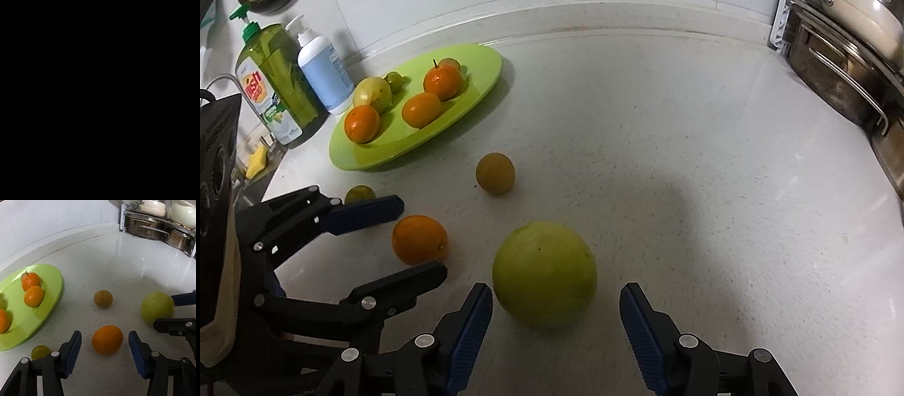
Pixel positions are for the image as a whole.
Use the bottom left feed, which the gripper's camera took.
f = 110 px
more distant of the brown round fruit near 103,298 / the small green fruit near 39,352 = the brown round fruit
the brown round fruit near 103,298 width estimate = 2.8 cm
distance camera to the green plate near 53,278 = 19.1 cm
